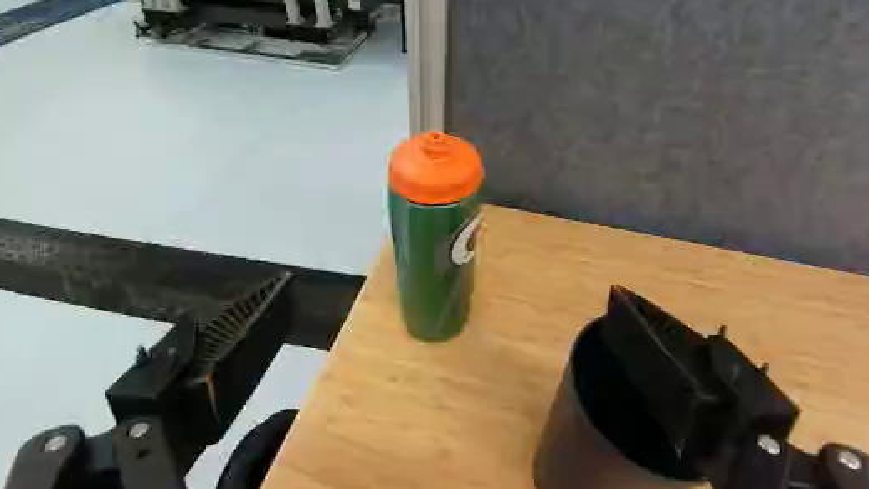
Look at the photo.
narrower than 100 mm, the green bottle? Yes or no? yes
